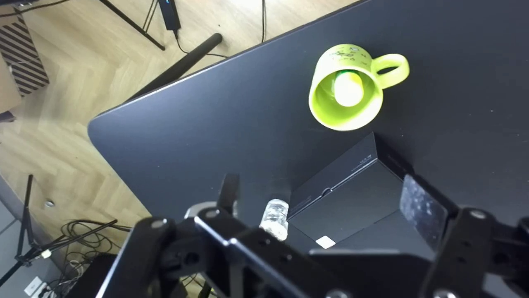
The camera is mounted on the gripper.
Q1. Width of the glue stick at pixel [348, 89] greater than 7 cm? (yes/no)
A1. no

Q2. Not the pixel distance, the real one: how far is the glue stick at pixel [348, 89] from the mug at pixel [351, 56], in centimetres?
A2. 6.1

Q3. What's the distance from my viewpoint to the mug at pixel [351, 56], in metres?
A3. 0.370

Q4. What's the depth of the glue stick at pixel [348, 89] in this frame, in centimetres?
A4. 33.5

